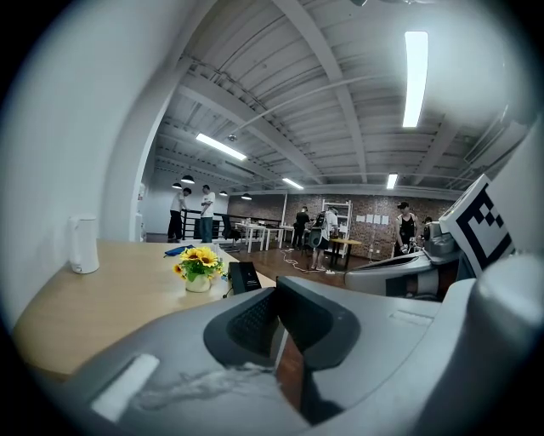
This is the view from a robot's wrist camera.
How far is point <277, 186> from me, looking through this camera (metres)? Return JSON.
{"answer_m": 5.91}
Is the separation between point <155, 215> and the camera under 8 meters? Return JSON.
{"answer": true}
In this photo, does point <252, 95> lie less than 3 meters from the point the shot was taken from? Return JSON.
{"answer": true}
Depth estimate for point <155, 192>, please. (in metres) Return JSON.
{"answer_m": 4.29}
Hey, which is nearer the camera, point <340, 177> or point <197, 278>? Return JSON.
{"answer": "point <197, 278>"}
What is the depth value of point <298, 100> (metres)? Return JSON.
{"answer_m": 1.61}
